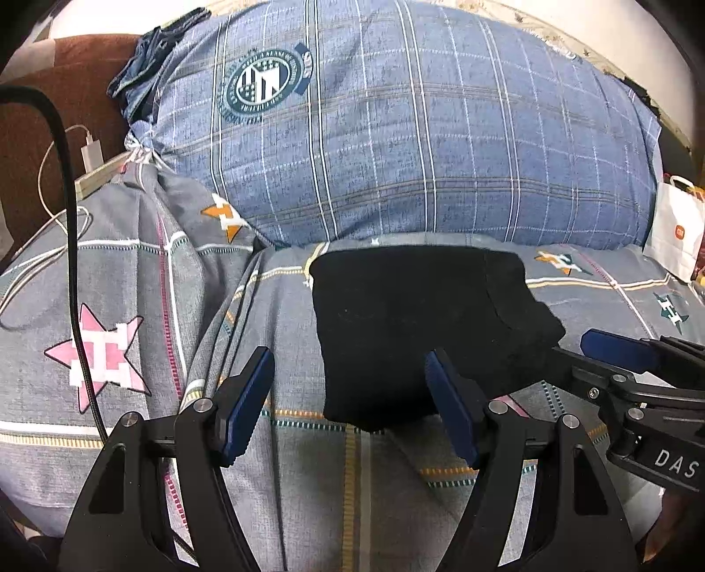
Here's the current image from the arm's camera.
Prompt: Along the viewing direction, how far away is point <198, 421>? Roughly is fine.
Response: 6 cm.

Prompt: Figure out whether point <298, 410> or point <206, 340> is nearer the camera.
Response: Point <298, 410>.

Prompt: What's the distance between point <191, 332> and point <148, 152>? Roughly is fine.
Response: 37 cm.

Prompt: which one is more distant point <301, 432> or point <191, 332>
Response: Point <191, 332>.

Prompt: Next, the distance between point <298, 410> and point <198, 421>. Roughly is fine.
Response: 14 cm.

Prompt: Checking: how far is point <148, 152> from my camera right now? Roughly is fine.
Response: 33 cm.

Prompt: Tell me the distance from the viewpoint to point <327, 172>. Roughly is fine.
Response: 36 cm.

